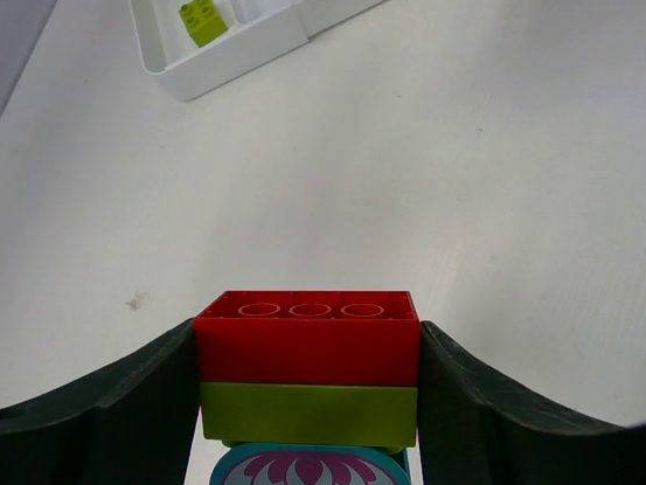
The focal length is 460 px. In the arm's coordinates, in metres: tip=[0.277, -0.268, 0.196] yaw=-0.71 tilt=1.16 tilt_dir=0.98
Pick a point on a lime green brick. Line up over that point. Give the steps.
Lime green brick: at (338, 415)
Where the gripper would land: (304, 331)
Offset right in the picture ~ 0.014 m
Offset up in the picture ~ -0.027 m
Picture right, in the arm's axes = (cos(yaw), sin(yaw)) = (cos(-0.71), sin(-0.71)) = (0.758, -0.652)
Picture up, in the arm's axes = (-sin(yaw), cos(yaw)) = (0.652, 0.758)
Move = offset right * picture right + offset up * picture up = 0.014 * (0.758, -0.652) + (-0.027) * (0.652, 0.758) = (-0.007, -0.030) m
Target = tip + move = (0.277, -0.268) + (-0.007, -0.030) = (0.270, -0.298) m
Distance to move = sqrt((-0.007)**2 + (-0.030)**2) = 0.031 m
Lined up already (within 0.02 m)? 0.031 >= 0.02, so no
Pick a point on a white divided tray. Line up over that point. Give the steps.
White divided tray: at (270, 23)
Where the gripper would land: (304, 331)
Offset right in the picture ~ -0.074 m
Offset up in the picture ~ 0.265 m
Picture right, in the arm's axes = (cos(yaw), sin(yaw)) = (cos(-0.71), sin(-0.71)) = (0.758, -0.652)
Picture up, in the arm's axes = (-sin(yaw), cos(yaw)) = (0.652, 0.758)
Move = offset right * picture right + offset up * picture up = -0.074 * (0.758, -0.652) + 0.265 * (0.652, 0.758) = (0.117, 0.249) m
Target = tip + move = (0.277, -0.268) + (0.117, 0.249) = (0.394, -0.019) m
Distance to move = sqrt(0.117**2 + 0.249**2) = 0.275 m
Lined up already (within 0.02 m)? 0.275 >= 0.02, so no
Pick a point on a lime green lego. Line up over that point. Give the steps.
Lime green lego: at (205, 23)
Where the gripper would land: (304, 331)
Offset right in the picture ~ -0.140 m
Offset up in the picture ~ 0.295 m
Picture right, in the arm's axes = (cos(yaw), sin(yaw)) = (cos(-0.71), sin(-0.71)) = (0.758, -0.652)
Picture up, in the arm's axes = (-sin(yaw), cos(yaw)) = (0.652, 0.758)
Move = offset right * picture right + offset up * picture up = -0.140 * (0.758, -0.652) + 0.295 * (0.652, 0.758) = (0.086, 0.315) m
Target = tip + move = (0.277, -0.268) + (0.086, 0.315) = (0.363, 0.047) m
Distance to move = sqrt(0.086**2 + 0.315**2) = 0.327 m
Lined up already (within 0.02 m)? 0.327 >= 0.02, so no
